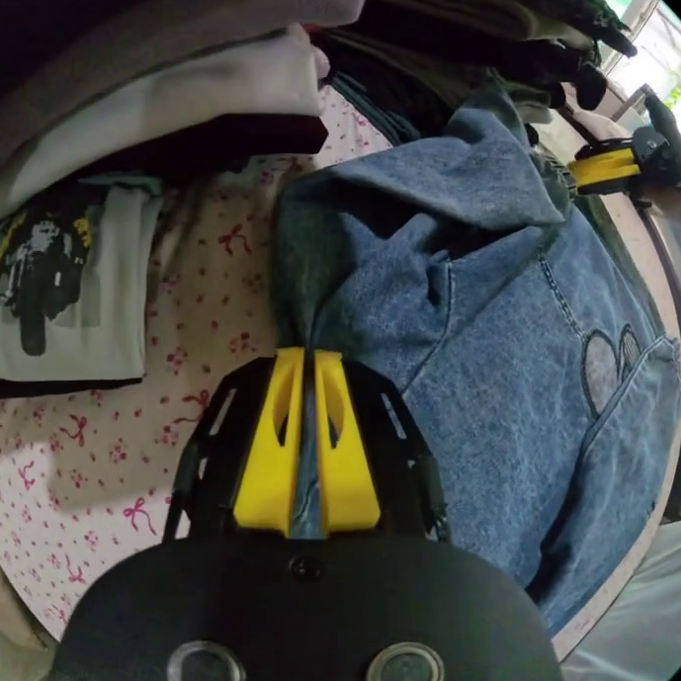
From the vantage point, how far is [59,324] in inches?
4.17

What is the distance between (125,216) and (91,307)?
0.066 meters

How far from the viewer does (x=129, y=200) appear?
14.4 cm

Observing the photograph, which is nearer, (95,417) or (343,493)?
(343,493)

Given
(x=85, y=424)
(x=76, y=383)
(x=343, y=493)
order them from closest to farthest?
(x=343, y=493) → (x=76, y=383) → (x=85, y=424)

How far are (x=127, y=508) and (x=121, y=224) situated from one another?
213 millimetres

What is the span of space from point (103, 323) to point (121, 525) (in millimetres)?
168

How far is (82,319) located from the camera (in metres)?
0.114

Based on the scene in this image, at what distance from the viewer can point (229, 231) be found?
22.0cm

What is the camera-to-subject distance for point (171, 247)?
0.682 ft

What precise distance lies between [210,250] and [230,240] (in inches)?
0.78

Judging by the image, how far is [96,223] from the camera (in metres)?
0.124

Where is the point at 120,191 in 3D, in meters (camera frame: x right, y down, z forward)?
(-0.153, -0.110, 0.142)

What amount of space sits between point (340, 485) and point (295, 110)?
176 mm

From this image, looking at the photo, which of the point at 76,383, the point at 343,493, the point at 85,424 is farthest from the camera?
the point at 85,424

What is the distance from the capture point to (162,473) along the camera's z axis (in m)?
0.166

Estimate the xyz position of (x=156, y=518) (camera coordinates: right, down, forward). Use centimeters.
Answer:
(-13.9, 13.7, 15.6)

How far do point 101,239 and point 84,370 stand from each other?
0.266 ft

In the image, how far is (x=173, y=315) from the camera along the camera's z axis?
0.196 m

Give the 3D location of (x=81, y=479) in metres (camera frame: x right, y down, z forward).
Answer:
(-0.215, 0.117, 0.149)

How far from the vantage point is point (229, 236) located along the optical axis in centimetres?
21.9

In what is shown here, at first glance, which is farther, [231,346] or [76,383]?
[231,346]

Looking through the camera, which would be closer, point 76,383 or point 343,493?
point 343,493
